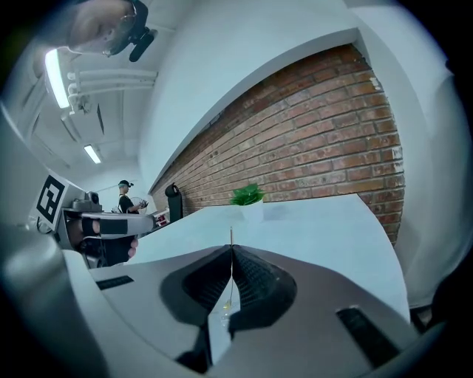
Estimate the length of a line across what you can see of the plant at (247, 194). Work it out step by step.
Actual size ≈ 13.9 cm
Opposite edges: (231, 201), (262, 189)
Size in pixels = √((262 - 231)² + (201 - 189)²) = 33 px
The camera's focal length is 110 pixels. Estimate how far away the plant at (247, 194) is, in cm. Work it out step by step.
Depth = focal length · actual size / size in pixels = 110 · 13.9 / 33 = 46.3 cm
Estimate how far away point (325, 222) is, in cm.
29.5
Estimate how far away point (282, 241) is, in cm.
30.3
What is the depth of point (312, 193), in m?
0.49
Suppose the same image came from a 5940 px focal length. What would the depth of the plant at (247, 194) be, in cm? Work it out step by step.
Depth = focal length · actual size / size in pixels = 5940 · 13.9 / 33 = 2502.0 cm
